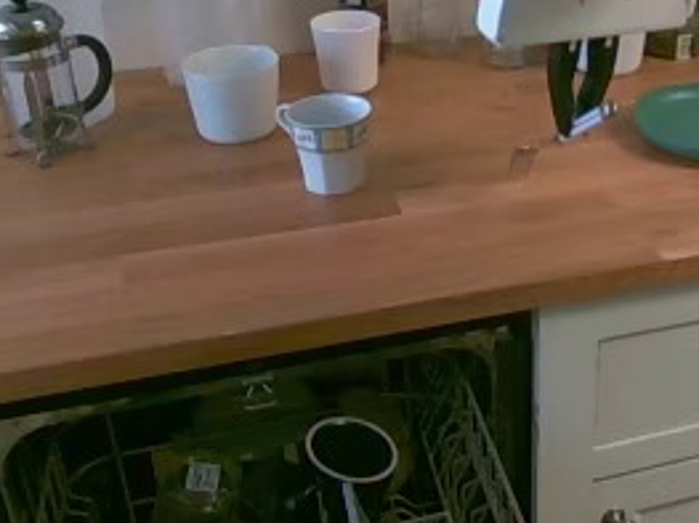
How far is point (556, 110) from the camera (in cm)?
95.2
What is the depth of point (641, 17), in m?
0.914
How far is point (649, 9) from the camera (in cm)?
91.3
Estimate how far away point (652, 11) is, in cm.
91.6
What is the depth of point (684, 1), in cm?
92.6
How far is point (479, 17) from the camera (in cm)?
87.2
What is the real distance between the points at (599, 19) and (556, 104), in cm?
9.4
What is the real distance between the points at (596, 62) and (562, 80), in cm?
3.4
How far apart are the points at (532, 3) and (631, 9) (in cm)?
9.7
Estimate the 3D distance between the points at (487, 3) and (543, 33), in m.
0.053
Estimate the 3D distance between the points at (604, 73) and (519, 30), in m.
0.108
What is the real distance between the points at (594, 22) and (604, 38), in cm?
2.8
